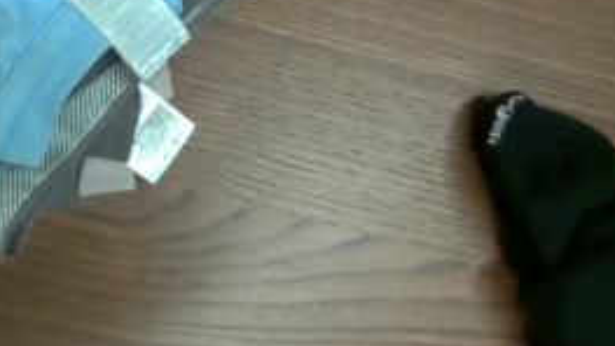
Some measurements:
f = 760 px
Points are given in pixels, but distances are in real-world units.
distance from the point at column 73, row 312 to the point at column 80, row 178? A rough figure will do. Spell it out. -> three inches
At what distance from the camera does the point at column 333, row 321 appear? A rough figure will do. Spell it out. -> sixteen inches
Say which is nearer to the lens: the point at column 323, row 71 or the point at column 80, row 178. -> the point at column 80, row 178
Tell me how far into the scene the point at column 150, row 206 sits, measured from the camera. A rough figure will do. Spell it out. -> fifteen inches
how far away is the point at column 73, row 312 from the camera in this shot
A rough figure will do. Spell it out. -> fifteen inches
